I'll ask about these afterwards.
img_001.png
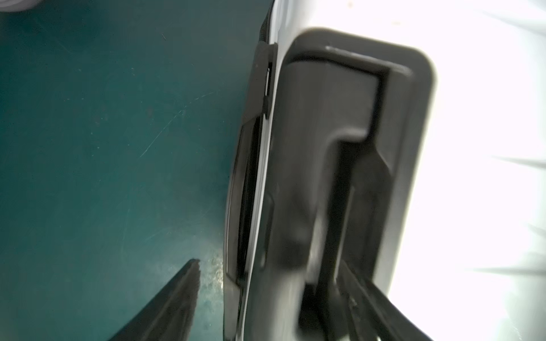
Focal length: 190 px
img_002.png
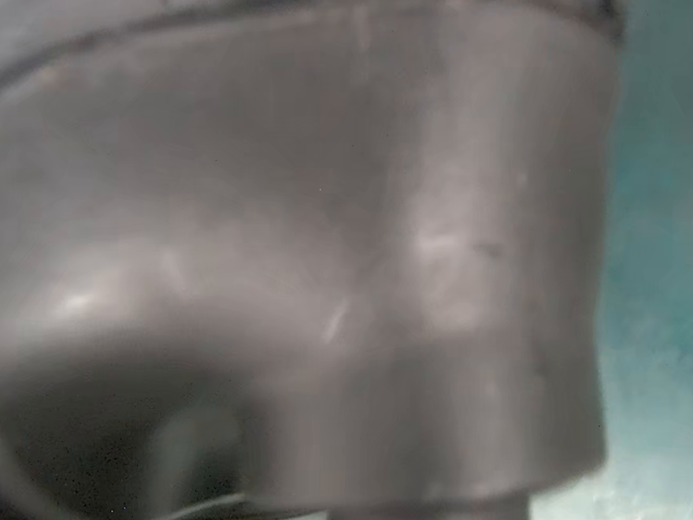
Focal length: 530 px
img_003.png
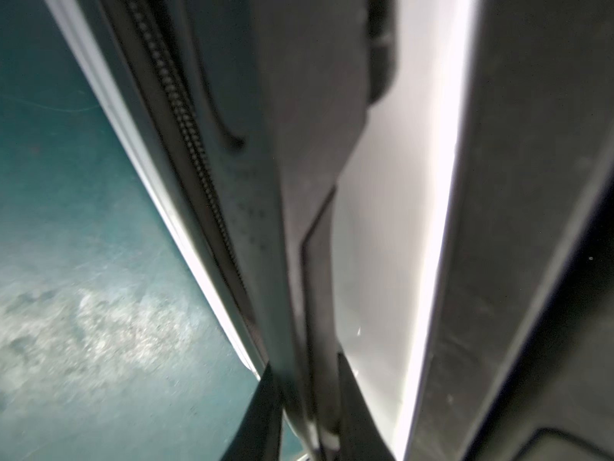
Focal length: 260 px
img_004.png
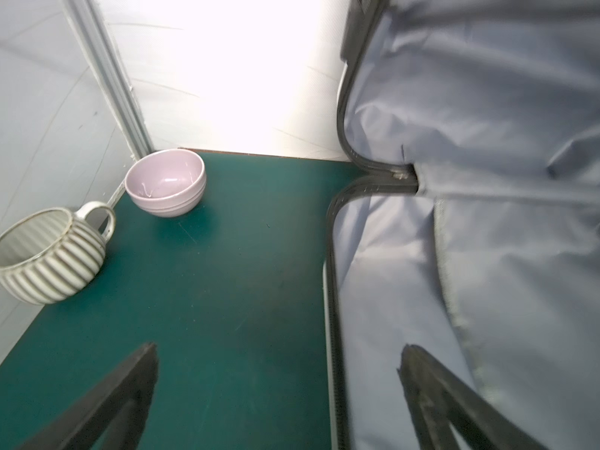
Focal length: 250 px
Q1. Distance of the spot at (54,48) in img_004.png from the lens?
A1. About 0.320 m.

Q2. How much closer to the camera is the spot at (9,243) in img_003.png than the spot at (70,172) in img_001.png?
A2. 0.115 m.

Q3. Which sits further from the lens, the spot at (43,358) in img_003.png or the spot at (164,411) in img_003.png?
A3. The spot at (164,411) in img_003.png.

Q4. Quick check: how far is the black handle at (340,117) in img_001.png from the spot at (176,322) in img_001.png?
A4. About 0.107 m.

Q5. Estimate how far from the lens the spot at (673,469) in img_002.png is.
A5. About 0.225 m.

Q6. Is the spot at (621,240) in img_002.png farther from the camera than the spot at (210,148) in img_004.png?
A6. No.

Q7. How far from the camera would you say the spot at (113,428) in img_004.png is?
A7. About 0.077 m.

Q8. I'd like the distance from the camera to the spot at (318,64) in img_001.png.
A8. About 0.084 m.

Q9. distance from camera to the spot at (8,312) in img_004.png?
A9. About 0.268 m.

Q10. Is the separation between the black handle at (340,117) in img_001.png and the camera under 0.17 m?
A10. Yes.

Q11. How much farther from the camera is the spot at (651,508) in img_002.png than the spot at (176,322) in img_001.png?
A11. 0.144 m.

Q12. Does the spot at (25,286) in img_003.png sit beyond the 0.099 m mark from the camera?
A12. Yes.

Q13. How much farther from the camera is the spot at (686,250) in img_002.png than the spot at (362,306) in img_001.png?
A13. 0.171 m.

